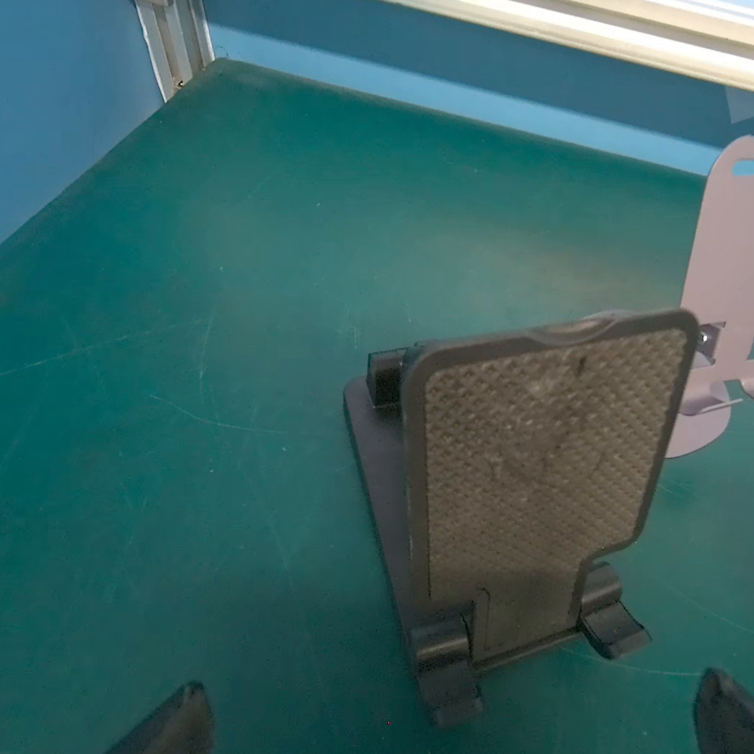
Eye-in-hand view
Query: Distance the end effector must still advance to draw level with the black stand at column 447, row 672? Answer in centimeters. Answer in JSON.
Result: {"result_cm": 2.9}
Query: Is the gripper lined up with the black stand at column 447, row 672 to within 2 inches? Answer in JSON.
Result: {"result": true}
